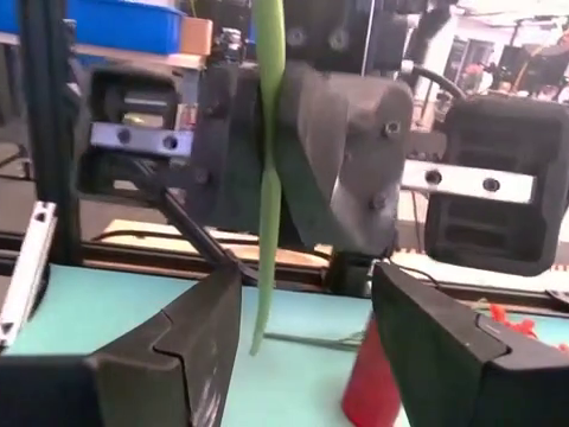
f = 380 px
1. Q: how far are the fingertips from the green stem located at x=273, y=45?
Approximately 2.5 inches
